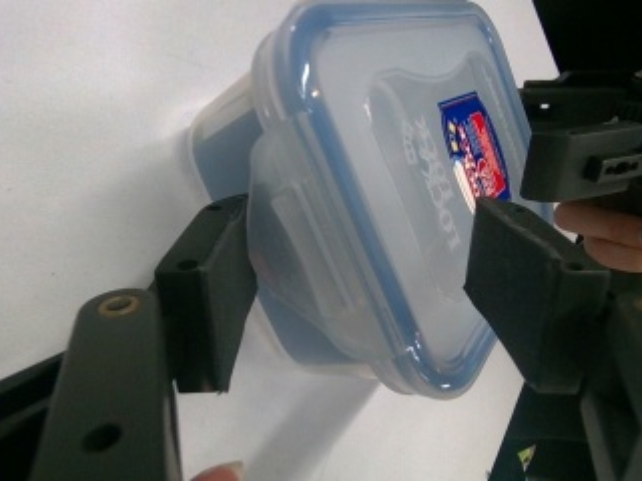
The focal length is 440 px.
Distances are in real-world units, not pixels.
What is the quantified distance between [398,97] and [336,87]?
2.0 centimetres

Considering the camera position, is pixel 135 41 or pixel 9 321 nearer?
pixel 9 321

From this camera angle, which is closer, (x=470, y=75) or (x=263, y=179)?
(x=263, y=179)

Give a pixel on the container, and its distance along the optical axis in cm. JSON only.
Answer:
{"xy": [380, 181], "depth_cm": 8.5}

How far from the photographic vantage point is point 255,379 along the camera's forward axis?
118 mm

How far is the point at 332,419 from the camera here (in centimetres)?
13.4

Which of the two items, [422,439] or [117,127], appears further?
[422,439]

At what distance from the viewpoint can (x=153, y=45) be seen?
0.12 meters

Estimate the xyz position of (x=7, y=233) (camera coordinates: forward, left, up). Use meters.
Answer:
(0.085, 0.061, 0.001)

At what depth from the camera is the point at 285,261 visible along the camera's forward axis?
86mm

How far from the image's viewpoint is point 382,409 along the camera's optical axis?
0.497 ft

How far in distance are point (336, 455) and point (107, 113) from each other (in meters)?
0.11

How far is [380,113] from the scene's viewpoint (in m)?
0.09

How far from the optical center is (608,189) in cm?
14.2

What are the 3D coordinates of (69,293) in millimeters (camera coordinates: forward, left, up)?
(90, 52, -11)

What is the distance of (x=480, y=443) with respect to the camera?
0.19 m

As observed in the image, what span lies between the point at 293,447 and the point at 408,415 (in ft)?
0.19

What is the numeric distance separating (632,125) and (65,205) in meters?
0.17
